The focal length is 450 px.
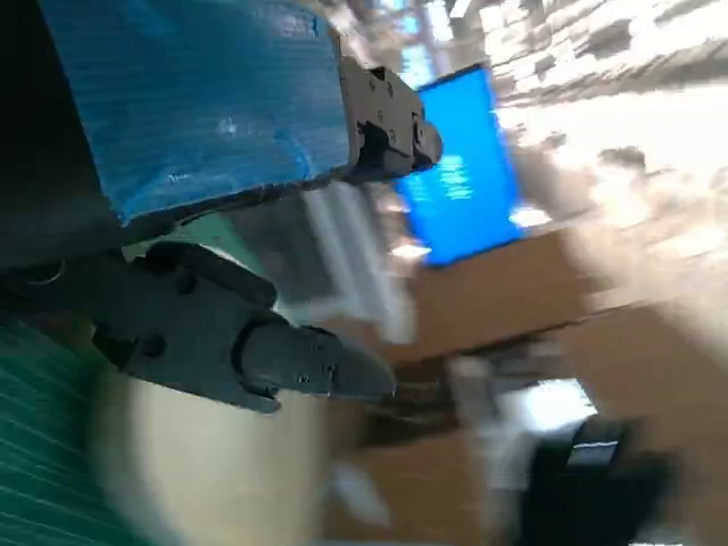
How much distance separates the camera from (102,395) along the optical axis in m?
0.270

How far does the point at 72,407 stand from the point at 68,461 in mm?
30

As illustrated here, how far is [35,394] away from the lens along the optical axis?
0.239 metres

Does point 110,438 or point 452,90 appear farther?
point 452,90

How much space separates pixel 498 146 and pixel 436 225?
1.037 ft

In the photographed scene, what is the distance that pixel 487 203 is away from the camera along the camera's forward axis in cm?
145.4

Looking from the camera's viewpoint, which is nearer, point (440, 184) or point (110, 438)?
point (110, 438)

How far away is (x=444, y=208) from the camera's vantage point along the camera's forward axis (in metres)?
1.476

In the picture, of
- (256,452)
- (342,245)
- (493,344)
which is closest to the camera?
(256,452)

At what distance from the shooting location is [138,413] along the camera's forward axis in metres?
0.250

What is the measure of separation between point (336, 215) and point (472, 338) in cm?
272.8

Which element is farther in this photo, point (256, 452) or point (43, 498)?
point (256, 452)

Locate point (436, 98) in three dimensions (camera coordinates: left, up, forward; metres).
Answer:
(-0.223, 0.537, 1.345)

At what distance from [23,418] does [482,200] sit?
4.548ft

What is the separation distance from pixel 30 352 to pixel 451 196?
4.387 ft

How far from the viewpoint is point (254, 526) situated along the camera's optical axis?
1.302ft

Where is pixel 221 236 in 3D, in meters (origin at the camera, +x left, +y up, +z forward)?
(0.161, 0.046, 0.510)

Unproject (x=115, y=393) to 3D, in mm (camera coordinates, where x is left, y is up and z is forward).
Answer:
(147, -70, 264)

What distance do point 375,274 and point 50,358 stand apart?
3.627 feet

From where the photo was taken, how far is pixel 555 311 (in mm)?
3622

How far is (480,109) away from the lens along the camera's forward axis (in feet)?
4.424

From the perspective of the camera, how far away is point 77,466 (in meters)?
0.250

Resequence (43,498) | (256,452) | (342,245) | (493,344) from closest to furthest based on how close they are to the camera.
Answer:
(43,498) → (256,452) → (342,245) → (493,344)
